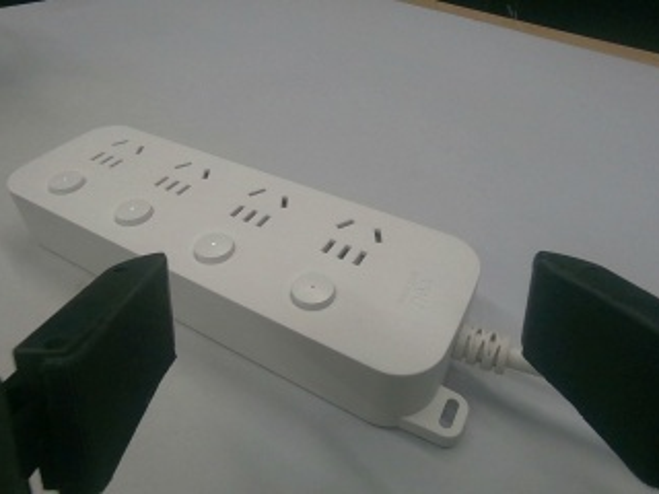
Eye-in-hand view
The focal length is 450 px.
**Question:** Judge whether pixel (449, 21) lies more than 30cm away from the camera.
**Answer:** yep

**Question:** distance camera pixel (283, 157)
Tell me briefly.
**Answer:** Somewhere near 26.8cm.

**Question:** How far apart, point to point, are the power strip seen at (246, 248) and pixel (394, 449)? Tell me briefly.
**Answer:** Estimated: 8.5cm.

**Question:** Next, the distance between pixel (449, 21) and pixel (464, 73). Tell me briefly.
**Answer:** Estimated: 13.4cm.

**Question:** What's farther from the viewpoint: pixel (517, 85) or pixel (394, 449)? Answer in a sentence.
**Answer:** Pixel (517, 85) is the more distant one.

**Question:** The power strip seen at (246, 248) — depth? Tell me briefly.
**Answer:** Roughly 16.4cm from the viewpoint.

**Question:** How far into the scene is pixel (472, 120), counting from the camera? Tell me briefly.
**Answer:** About 30.8cm from the camera.

